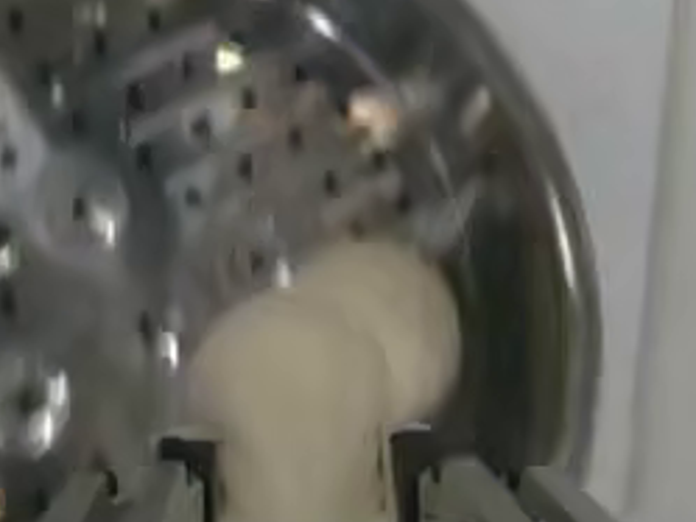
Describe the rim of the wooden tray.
It's shiny metal, not wood.
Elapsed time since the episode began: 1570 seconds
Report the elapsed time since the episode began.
1570 seconds
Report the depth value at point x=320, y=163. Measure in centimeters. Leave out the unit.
37.6
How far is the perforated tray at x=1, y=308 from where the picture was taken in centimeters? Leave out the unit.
32.4
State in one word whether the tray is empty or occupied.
Occupied
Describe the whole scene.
A gripper's jaws reach in from the bottom edge over a round, shiny metal tray with small holes in it. Two pale, rounded, dough-like pieces sit close together near the jaws. A plain light surface is visible to the right, and the picture is blurry.
